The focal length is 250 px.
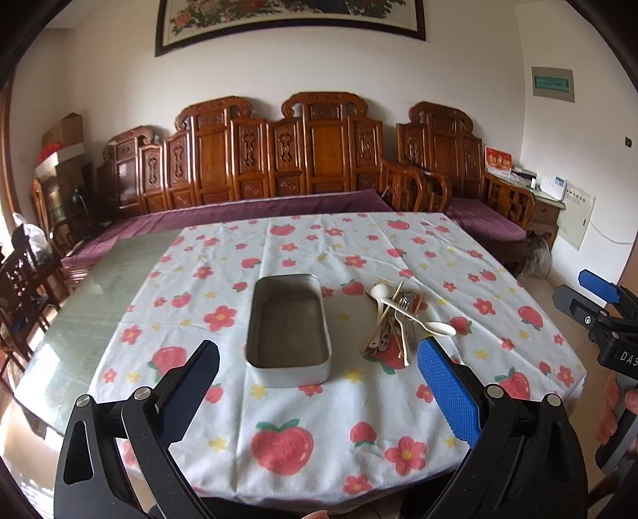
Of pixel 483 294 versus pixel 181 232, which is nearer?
pixel 483 294

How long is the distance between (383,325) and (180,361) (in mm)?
370

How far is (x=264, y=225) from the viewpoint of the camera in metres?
0.79

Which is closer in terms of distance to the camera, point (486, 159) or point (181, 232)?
point (181, 232)

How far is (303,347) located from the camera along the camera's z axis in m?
0.39

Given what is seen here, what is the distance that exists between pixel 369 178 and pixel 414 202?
1.487 feet

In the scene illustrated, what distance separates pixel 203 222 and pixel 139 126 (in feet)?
3.29

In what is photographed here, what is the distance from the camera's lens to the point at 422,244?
677mm

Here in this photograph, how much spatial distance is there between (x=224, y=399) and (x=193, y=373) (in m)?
0.28

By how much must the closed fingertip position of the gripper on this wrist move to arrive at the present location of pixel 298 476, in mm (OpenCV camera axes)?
(-24, 212, 88)

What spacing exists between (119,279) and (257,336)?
0.52 metres

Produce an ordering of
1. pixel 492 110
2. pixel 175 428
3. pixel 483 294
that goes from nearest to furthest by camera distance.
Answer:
pixel 175 428 → pixel 483 294 → pixel 492 110

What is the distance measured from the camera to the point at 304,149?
4.329 ft

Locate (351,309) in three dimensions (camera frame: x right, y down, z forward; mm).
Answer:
(62, 72, 465)

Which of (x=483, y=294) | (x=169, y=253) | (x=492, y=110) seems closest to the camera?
(x=483, y=294)

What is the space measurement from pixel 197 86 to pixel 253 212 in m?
0.98

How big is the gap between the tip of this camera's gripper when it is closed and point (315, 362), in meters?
0.26

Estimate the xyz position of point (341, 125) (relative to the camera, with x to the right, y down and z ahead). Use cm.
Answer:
(13.4, -86.9, 127.8)

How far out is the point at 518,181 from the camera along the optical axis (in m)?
1.30

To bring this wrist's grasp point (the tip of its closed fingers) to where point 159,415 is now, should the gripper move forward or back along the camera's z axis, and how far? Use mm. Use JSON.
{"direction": "back", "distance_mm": 73}

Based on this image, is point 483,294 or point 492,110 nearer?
point 483,294

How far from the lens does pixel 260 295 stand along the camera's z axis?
46.6 centimetres

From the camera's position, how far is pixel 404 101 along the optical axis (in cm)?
123.6

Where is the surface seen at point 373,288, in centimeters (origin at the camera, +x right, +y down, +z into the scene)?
(11.0, 3.4, 48.3)

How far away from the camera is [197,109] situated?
1.14m

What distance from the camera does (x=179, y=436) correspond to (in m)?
0.06

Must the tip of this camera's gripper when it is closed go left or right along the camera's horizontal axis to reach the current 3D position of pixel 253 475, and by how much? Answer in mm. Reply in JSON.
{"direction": "left", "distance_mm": 80}
